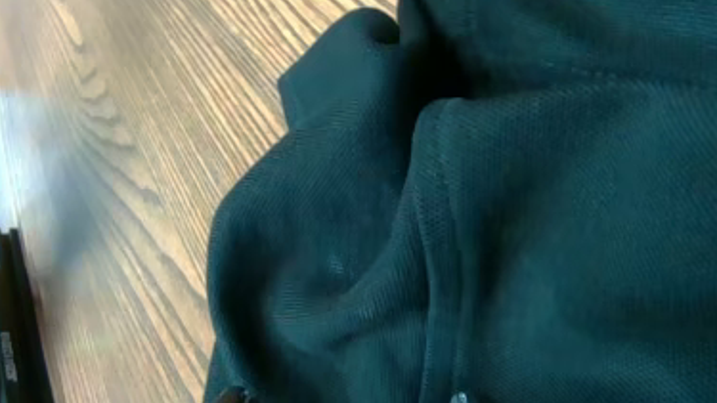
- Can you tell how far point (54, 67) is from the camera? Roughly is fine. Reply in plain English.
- The camera sees point (54, 67) at a depth of 47 cm.
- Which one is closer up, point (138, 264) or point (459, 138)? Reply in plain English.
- Out of point (138, 264) and point (459, 138), closest to the camera is point (459, 138).
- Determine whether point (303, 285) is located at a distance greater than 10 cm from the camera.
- Yes
